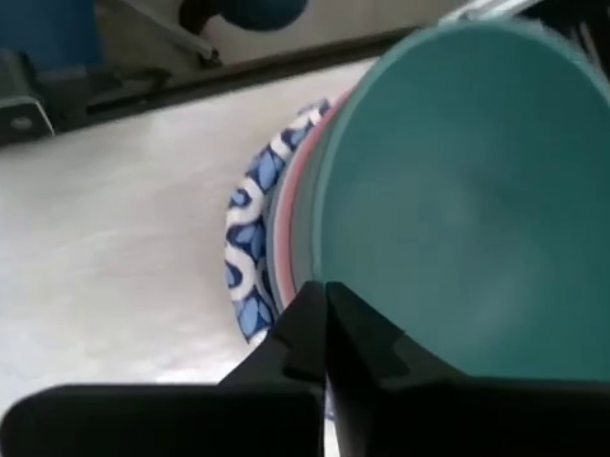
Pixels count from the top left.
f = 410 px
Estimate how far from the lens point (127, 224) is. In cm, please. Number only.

23.7

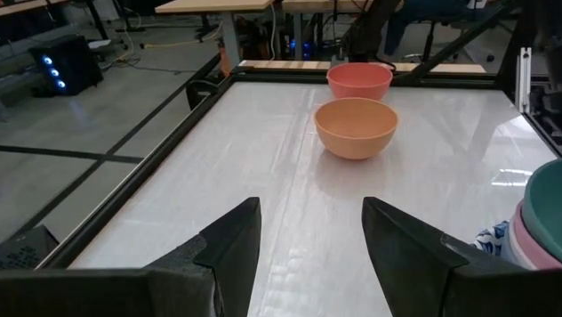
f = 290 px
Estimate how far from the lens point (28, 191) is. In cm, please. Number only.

176.5

